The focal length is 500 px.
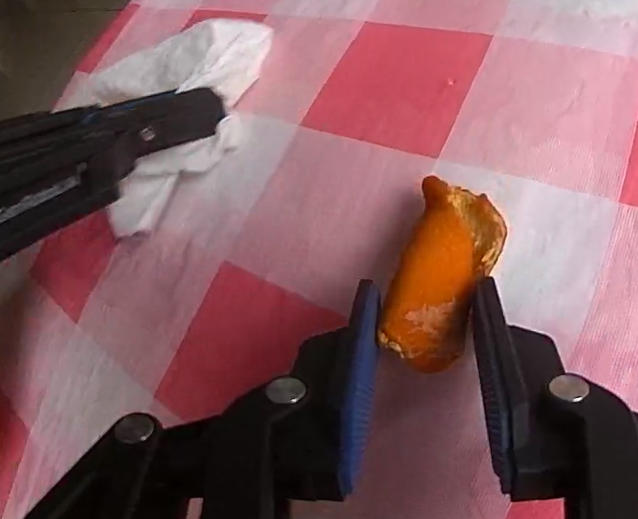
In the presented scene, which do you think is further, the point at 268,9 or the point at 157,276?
the point at 268,9

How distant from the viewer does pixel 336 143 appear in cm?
16.6

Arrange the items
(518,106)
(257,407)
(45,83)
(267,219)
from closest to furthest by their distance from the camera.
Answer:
(257,407) → (518,106) → (267,219) → (45,83)

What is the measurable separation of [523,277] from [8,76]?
7.064 ft

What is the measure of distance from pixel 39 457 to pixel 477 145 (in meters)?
0.208

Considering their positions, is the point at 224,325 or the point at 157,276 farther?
the point at 157,276

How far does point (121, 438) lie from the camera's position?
76 mm

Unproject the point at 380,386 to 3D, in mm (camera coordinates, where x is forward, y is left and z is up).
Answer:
(129, -15, -34)

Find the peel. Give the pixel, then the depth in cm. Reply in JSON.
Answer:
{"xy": [444, 272], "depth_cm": 11.8}

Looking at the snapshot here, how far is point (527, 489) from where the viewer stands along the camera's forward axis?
0.067 m

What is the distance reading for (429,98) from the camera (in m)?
0.157

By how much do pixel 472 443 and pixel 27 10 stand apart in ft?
8.748

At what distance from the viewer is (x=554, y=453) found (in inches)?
2.67

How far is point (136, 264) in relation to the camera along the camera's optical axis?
7.34 inches

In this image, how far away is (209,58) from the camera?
0.184 meters

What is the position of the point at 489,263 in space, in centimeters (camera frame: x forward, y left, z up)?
(12.0, -4.2, -0.1)

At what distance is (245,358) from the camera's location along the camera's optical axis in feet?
0.496

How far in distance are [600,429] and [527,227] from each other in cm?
7.2
